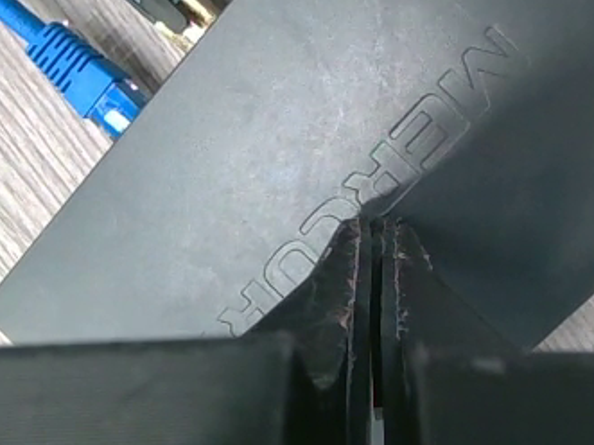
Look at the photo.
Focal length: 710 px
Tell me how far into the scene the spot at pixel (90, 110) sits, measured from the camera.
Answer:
17.5 cm.
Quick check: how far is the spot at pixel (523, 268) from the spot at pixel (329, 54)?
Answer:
6.1 cm.
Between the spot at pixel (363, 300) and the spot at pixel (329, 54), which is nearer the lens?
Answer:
The spot at pixel (363, 300).
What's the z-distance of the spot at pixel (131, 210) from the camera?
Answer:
16.8 cm.
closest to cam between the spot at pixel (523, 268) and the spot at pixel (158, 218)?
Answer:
The spot at pixel (523, 268).
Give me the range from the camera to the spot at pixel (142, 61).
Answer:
18.6 cm.
